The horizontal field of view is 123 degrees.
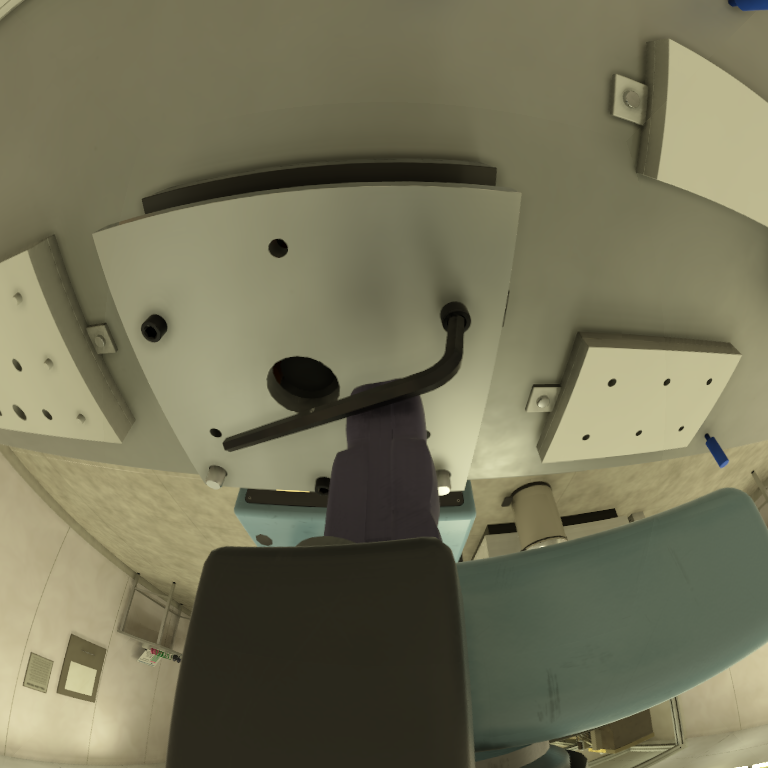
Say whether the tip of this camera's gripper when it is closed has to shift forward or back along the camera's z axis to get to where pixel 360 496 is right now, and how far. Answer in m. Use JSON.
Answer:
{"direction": "back", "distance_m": 0.038}

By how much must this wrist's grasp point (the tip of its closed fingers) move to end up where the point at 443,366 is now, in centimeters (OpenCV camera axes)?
(1.3, -0.9, -2.7)

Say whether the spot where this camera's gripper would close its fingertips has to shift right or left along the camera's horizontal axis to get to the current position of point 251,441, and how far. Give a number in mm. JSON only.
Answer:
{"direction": "left", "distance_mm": 49}

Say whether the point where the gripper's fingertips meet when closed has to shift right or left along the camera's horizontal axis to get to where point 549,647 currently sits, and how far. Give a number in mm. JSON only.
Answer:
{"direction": "right", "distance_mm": 21}

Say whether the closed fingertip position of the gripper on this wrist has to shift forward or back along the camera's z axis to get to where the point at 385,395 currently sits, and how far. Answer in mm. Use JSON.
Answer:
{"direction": "back", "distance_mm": 22}

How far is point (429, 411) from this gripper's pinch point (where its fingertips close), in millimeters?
37

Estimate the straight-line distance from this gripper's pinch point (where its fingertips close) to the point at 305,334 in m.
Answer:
0.039

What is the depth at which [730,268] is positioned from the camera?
0.162 meters

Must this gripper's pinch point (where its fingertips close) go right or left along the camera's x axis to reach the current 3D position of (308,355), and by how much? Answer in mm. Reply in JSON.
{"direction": "left", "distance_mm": 30}

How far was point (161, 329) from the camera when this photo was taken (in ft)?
0.389

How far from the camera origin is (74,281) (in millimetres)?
176

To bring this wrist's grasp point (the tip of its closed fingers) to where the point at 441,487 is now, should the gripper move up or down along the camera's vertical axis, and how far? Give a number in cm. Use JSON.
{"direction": "down", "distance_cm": 4.6}

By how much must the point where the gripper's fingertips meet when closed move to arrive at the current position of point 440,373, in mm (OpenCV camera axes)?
(12, -8, -28)

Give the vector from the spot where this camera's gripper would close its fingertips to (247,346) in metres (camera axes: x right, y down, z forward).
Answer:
(-0.054, -0.019, 0.011)

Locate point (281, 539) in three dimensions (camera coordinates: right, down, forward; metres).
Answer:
(-0.148, 0.224, 0.470)

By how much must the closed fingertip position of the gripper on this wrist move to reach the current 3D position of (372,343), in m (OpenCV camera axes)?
(-0.006, -0.019, 0.010)

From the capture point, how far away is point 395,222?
10.1 centimetres

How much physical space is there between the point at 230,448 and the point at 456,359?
9.0cm

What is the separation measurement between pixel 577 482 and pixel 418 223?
2.106 m
